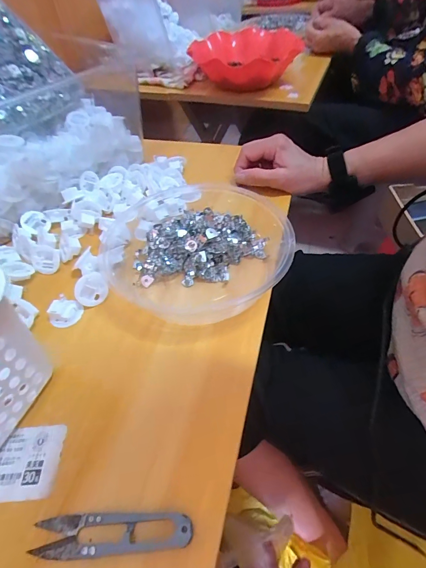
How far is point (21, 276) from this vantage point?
346mm

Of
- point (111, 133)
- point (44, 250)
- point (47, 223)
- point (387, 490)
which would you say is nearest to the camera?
point (387, 490)

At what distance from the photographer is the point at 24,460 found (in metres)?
0.24

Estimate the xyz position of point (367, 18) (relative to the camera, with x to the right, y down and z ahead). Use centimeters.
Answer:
(38.2, -65.8, 79.2)

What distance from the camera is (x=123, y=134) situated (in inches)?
18.47

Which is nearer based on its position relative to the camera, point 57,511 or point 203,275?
point 57,511

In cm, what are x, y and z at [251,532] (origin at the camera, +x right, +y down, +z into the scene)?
(5.6, 36.0, 46.3)

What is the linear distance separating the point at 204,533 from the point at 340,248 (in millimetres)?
1012

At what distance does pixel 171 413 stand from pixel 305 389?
0.17 m

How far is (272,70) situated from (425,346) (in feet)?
1.95

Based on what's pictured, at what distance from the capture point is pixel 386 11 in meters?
0.80

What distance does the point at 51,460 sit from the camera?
0.775 feet

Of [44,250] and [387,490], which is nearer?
[387,490]

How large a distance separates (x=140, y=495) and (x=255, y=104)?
0.67 metres

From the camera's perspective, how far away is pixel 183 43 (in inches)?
31.54

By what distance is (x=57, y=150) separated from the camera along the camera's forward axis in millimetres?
420

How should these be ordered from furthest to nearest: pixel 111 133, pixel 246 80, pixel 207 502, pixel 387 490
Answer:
1. pixel 246 80
2. pixel 111 133
3. pixel 387 490
4. pixel 207 502

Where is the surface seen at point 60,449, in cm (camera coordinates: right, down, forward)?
(-11.5, 12.5, 24.1)

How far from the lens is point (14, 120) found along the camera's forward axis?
426 mm

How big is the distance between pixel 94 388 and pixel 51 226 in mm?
240

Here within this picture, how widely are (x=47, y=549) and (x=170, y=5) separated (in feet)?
3.64

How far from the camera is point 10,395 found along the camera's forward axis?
23.1 centimetres
